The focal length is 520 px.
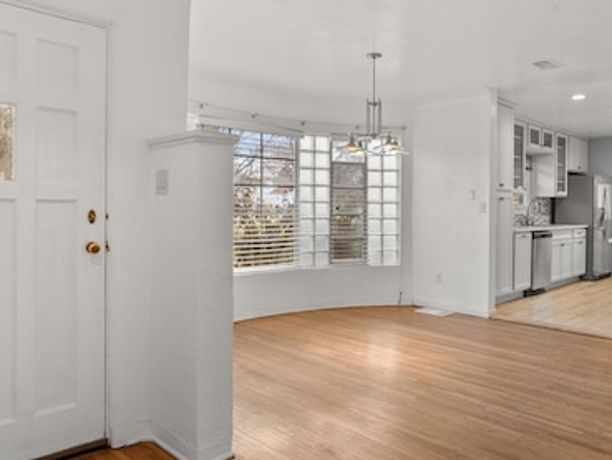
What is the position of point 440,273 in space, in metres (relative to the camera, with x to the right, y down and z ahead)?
(1.66, 0.52, 6.24)

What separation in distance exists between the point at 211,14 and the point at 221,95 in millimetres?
1843

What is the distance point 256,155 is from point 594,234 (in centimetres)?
605

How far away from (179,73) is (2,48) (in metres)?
0.82

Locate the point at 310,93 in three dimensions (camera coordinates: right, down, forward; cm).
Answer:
(7, -152, 581)

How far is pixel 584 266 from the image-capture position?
334 inches

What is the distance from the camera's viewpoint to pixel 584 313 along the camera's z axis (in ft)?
19.3

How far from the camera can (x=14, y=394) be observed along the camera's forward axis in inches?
98.6

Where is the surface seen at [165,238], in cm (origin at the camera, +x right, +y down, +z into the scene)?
(-71, 4, 276)

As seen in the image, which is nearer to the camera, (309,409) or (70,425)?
(70,425)

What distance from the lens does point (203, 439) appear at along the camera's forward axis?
2.56 metres

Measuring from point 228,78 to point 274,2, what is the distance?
2045 mm

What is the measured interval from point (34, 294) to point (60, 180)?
21.5 inches

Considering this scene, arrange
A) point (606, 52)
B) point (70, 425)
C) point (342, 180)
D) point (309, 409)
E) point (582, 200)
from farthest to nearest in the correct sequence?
point (582, 200)
point (342, 180)
point (606, 52)
point (309, 409)
point (70, 425)

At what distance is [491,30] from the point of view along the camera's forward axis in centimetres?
370

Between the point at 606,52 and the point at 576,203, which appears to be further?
the point at 576,203

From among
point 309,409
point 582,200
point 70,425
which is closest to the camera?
point 70,425

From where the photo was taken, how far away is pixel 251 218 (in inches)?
228

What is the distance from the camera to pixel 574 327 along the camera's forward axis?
5.14 m

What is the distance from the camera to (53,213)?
258cm

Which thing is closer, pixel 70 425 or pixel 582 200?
pixel 70 425

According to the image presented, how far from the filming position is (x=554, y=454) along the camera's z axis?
8.36 feet

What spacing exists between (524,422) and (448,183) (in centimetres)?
359
